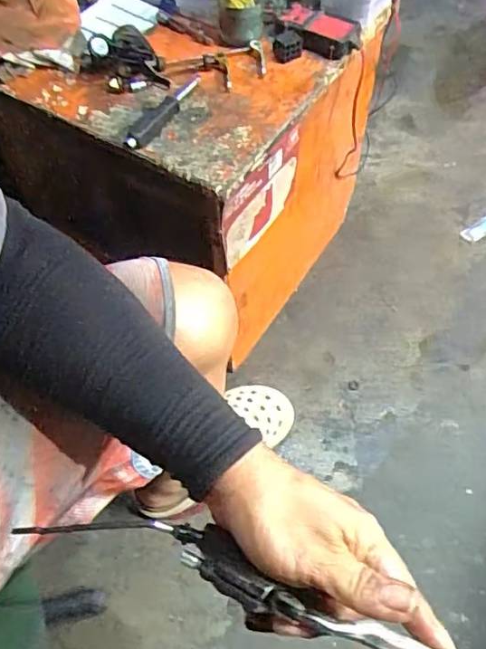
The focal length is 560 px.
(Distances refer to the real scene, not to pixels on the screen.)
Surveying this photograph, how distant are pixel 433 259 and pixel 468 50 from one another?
0.74 meters

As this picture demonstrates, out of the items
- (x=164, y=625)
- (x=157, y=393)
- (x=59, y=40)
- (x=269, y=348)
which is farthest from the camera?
(x=269, y=348)

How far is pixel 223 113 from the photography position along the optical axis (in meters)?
0.69

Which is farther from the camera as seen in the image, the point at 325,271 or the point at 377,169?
the point at 377,169

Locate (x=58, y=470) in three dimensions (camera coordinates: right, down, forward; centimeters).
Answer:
(-15.0, 11.8, 46.4)

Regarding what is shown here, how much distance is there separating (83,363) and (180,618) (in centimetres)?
62.0

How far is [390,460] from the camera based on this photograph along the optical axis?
0.95 m

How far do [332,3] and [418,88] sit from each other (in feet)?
2.54

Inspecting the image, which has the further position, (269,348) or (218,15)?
(269,348)

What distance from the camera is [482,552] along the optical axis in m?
0.87

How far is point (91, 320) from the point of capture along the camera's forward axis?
1.276ft

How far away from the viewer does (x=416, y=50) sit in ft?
4.97

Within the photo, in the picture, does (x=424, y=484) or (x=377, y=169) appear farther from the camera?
(x=377, y=169)

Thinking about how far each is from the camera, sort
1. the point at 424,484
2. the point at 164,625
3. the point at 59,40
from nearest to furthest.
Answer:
the point at 59,40 < the point at 164,625 < the point at 424,484

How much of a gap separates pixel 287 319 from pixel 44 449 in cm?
67.0

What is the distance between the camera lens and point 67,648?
2.696ft

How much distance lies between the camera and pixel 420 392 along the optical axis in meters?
1.01

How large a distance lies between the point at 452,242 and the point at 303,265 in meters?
0.36

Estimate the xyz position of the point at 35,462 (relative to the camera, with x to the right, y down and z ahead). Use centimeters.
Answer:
(-16.9, 11.3, 46.6)

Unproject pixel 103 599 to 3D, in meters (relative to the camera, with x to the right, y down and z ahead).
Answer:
(-0.200, 0.396, 0.825)

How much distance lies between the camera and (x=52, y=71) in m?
0.73

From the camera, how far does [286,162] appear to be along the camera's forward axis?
0.75 m

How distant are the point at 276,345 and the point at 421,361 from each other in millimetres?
270
